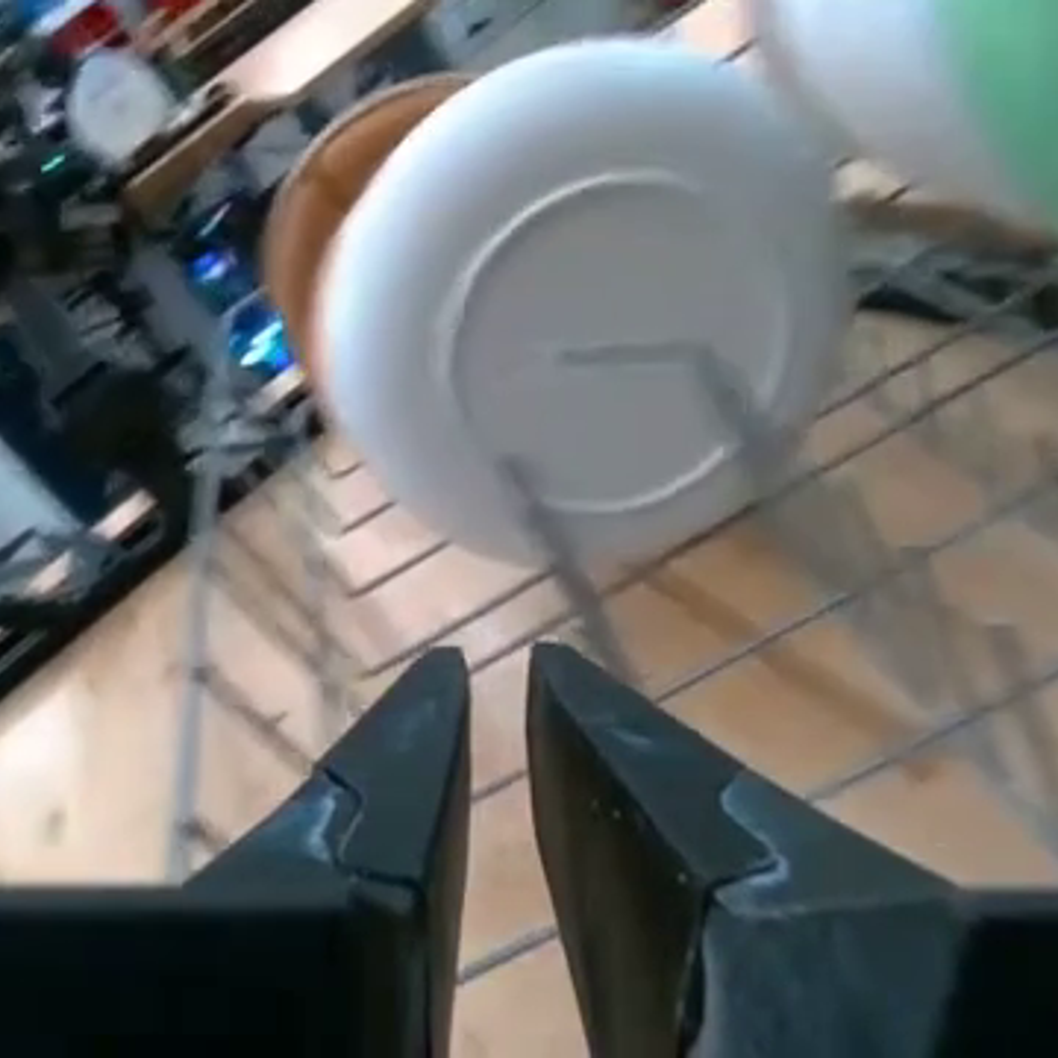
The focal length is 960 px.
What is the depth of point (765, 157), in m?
0.313
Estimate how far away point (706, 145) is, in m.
0.309
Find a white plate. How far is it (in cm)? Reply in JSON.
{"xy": [589, 221], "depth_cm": 31.6}
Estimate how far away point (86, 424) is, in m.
0.705
